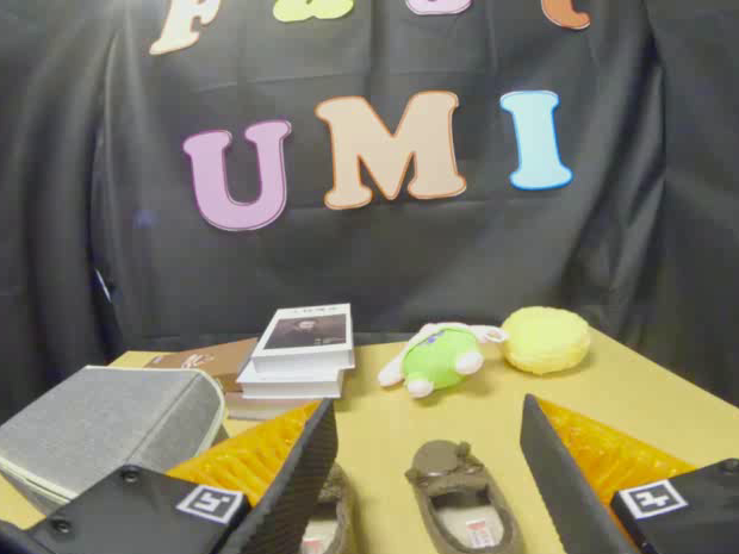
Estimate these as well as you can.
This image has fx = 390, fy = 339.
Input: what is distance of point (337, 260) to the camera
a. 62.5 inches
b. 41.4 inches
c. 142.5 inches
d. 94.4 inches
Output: b. 41.4 inches
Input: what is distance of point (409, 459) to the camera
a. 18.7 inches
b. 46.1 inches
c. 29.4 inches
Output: a. 18.7 inches
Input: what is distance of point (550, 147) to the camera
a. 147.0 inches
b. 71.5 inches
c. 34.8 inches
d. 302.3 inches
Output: c. 34.8 inches
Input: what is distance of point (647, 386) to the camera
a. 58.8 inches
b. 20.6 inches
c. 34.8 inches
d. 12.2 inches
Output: b. 20.6 inches
